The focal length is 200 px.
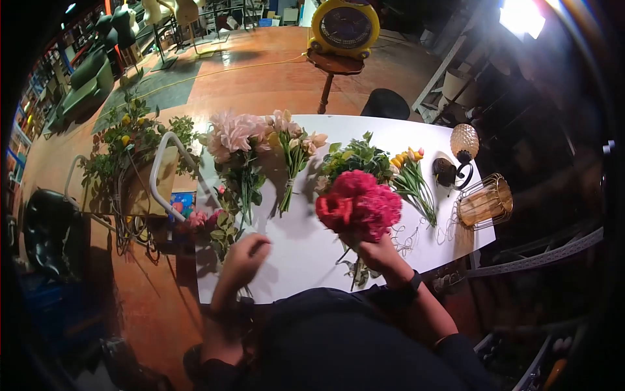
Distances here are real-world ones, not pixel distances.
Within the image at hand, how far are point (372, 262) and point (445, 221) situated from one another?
25.00 inches

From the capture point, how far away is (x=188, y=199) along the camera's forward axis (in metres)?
0.764

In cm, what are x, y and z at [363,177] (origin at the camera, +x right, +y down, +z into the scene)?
(7.5, -2.1, 28.2)

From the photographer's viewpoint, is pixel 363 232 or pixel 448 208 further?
pixel 448 208

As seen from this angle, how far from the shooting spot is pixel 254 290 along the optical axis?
0.534 m

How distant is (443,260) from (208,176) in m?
0.969

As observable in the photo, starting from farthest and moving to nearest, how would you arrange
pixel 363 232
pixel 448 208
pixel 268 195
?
pixel 448 208
pixel 268 195
pixel 363 232

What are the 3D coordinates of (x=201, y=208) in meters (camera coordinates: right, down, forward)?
(-0.365, 0.055, 0.591)

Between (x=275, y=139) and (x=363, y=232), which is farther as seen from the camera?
(x=275, y=139)

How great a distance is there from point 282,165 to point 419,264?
0.620 meters

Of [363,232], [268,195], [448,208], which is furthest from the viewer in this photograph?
[448,208]

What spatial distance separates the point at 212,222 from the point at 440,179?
3.068ft

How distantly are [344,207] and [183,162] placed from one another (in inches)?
27.57

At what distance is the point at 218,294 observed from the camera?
31.1 centimetres

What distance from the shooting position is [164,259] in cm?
116.3

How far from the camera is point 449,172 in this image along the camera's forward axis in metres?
0.748

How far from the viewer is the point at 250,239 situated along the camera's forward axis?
37.0cm

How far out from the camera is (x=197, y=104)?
5.464ft

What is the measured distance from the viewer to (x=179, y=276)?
1.058 metres

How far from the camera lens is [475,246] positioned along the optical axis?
0.707 metres

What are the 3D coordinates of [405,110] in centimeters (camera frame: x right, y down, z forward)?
(72.9, -63.2, 134.0)

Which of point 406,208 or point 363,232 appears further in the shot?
point 406,208

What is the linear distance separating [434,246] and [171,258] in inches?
66.03
